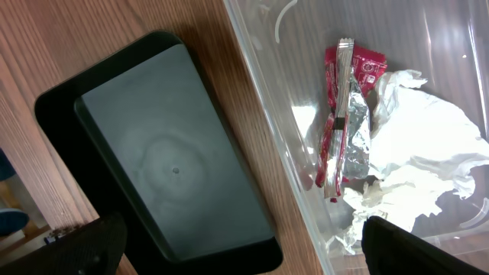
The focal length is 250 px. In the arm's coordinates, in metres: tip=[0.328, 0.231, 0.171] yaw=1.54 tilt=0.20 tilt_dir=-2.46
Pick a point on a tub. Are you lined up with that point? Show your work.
Tub: at (290, 131)
Spot straight below the gripper: (266, 119)
Error right in the image: about 0.026 m
Error up in the image: about -0.010 m
Image right, in the arm's axes = (cos(yaw), sin(yaw)) = (cos(1.54), sin(1.54)) = (0.031, 1.000)
Image up, in the arm's axes = (-sin(yaw), cos(yaw)) = (-1.000, 0.031)
Move = error right * image right + error up * image up = 0.026 * (0.031, 1.000) + (-0.010) * (-1.000, 0.031) = (0.011, 0.026) m
Goal = tip + move = (0.328, 0.231) + (0.011, 0.026) = (0.339, 0.257) m
Length of the move = sqrt(0.011^2 + 0.026^2) = 0.028 m
Lined up (within 0.02 m)? 0.028 >= 0.02, so no
